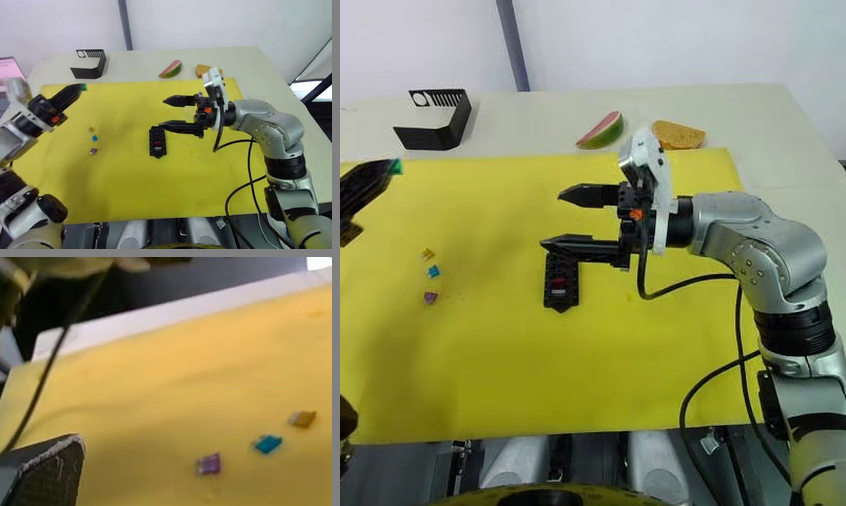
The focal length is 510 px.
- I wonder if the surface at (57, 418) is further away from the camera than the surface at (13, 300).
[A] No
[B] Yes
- B
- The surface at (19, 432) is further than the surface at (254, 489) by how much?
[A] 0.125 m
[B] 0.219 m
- A
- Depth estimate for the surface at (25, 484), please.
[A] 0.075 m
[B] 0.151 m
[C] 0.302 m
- A
